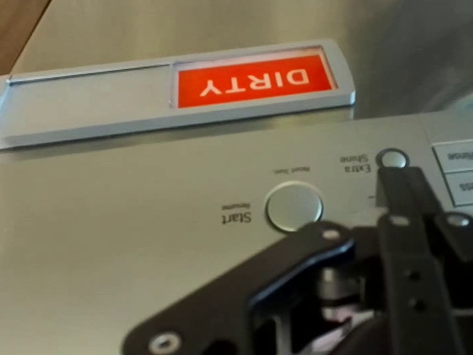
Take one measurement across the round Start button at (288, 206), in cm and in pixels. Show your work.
Actual span ≈ 2.3 cm
Endpoints: (266, 218), (319, 192)
Span in the image = √((319 − 266)² + (218 − 192)²) = 59 px
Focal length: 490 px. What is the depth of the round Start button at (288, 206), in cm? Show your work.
Depth = focal length × actual span ÷ span in the image = 490 × 2.3 ÷ 59 = 19.1 cm
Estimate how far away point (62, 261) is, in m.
0.176
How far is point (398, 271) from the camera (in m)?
0.099
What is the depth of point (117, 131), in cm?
22.3
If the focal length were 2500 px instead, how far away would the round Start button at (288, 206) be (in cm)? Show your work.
Depth = focal length × actual span ÷ span in the image = 2500 × 2.3 ÷ 59 = 97.5 cm
